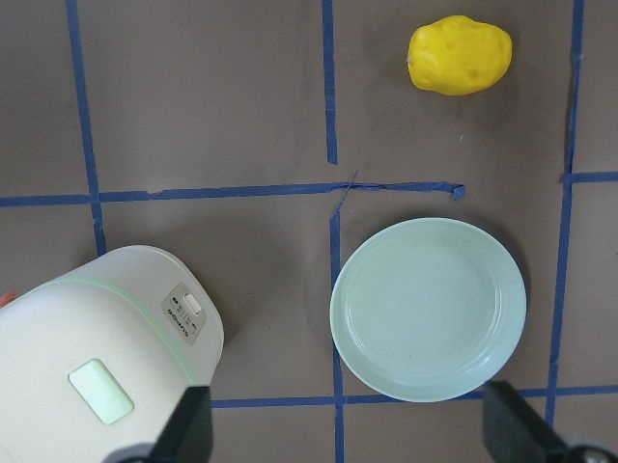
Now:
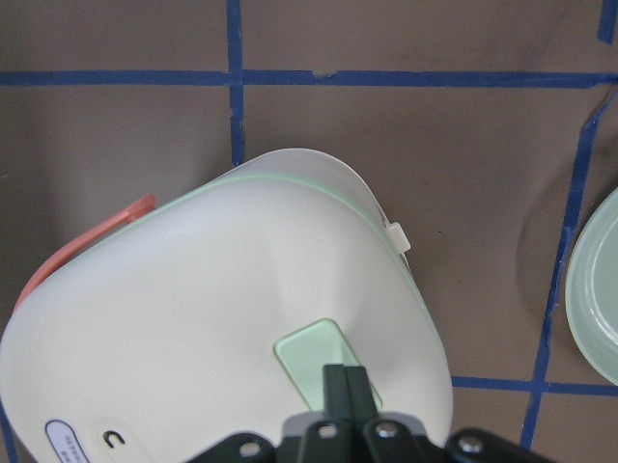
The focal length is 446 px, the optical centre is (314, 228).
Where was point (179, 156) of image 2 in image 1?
[59, 253]
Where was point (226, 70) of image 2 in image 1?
[87, 193]
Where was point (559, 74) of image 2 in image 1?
[308, 185]
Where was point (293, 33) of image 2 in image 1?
[130, 167]
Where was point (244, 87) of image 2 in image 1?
[101, 204]
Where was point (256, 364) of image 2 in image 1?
[60, 388]
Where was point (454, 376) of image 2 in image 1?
[277, 398]
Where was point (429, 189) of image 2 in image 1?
[237, 264]
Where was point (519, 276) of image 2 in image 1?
[309, 319]
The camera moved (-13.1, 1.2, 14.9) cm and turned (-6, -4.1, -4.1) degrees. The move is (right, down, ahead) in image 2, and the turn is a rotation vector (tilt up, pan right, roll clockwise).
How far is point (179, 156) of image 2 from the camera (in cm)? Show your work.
In image 1: (59, 253)
Lens distortion: small
Corrected for the turn = (59, 253) rotated by (6, 4.1, 4.1) degrees = (100, 190)
Disparity in x = 100 − 179 = -79 px
Pixels from centre = 100 − 314 = -214 px
Depth = (focal length × move right − pixels from centre × move ahead) / disparity = (446 × (-13.1) − (-214) × 14.9) / (-79) = (-5842.6 − (-3188.6)) / (-79) = -2654 / (-79) = 33.6 cm
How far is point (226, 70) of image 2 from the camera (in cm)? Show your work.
In image 1: (87, 193)
Lens distortion: small
Corrected for the turn = (87, 193) rotated by (6, 4.1, 4.1) degrees = (127, 133)
Disparity in x = 127 − 226 = -99 px
Pixels from centre = 127 − 314 = -187 px
Depth = (focal length × move right − pixels from centre × move ahead) / disparity = (446 × (-13.1) − (-187) × 14.9) / (-99) = (-5842.6 − (-2786.3)) / (-99) = -3056.3 / (-99) = 30.9 cm
